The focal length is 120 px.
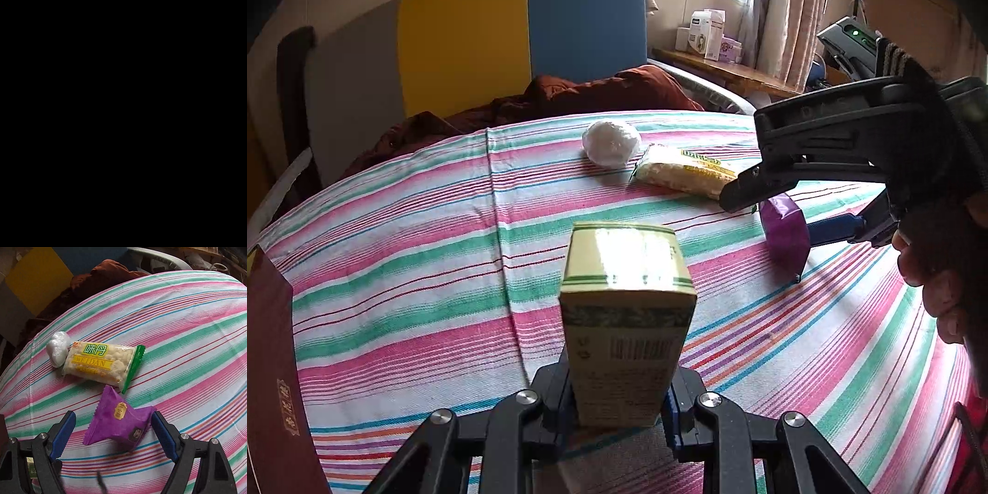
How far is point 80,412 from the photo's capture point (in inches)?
5.61

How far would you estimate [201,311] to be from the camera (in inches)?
5.84

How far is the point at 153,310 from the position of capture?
17.1 cm

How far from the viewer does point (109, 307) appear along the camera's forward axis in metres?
0.199

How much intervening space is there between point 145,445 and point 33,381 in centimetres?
23.5

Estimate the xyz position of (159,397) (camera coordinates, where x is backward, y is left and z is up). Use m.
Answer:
(-0.126, -0.042, -0.030)

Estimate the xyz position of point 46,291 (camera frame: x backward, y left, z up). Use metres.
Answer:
(-0.488, 0.458, 0.510)

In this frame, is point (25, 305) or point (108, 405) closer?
point (108, 405)

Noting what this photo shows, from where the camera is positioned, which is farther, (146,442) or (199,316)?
(199,316)

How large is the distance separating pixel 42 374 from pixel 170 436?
0.228 m

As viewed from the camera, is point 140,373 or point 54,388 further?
point 54,388

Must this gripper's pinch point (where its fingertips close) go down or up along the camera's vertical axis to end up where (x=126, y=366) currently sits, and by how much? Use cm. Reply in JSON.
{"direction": "up", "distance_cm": 5.0}

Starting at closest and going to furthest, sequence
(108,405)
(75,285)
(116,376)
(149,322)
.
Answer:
(108,405)
(116,376)
(149,322)
(75,285)

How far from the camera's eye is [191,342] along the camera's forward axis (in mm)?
137

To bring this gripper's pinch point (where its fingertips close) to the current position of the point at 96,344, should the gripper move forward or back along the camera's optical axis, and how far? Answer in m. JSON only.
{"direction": "forward", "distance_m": 0.026}

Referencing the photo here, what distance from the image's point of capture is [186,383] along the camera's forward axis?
4.83 inches

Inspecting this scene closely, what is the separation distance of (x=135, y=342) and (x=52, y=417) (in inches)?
6.78

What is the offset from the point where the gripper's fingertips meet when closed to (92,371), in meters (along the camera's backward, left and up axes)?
(-0.011, 0.027, 0.046)

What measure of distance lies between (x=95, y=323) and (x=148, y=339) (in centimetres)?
10.1

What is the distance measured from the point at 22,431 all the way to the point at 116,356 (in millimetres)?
260

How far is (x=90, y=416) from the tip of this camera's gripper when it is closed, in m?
0.036

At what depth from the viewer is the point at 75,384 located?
160 mm

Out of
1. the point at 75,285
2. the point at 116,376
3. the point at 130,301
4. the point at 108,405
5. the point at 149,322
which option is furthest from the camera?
the point at 75,285

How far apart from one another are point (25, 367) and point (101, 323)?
0.715 ft

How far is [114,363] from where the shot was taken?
13.3 cm

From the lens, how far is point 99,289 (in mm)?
259

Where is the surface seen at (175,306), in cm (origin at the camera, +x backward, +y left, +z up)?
(-16.3, -9.0, 10.9)
